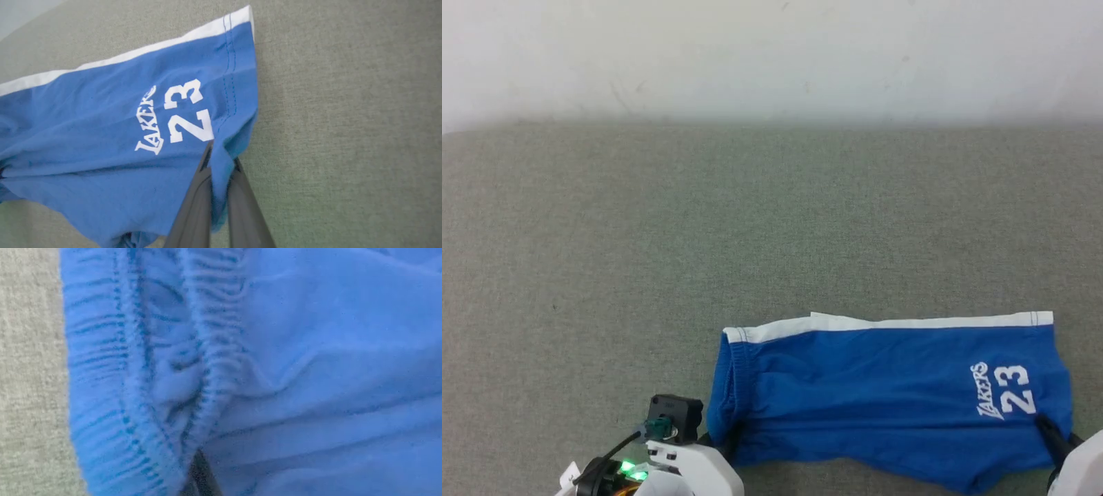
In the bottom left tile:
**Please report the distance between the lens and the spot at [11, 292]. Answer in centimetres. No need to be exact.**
11 cm.

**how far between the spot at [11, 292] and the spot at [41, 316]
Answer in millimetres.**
11 mm.

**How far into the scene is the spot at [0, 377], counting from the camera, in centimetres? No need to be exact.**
10 cm.

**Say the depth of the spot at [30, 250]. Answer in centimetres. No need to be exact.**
12 cm.

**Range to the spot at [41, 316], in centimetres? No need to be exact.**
11 cm.

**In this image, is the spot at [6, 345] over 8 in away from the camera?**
No.

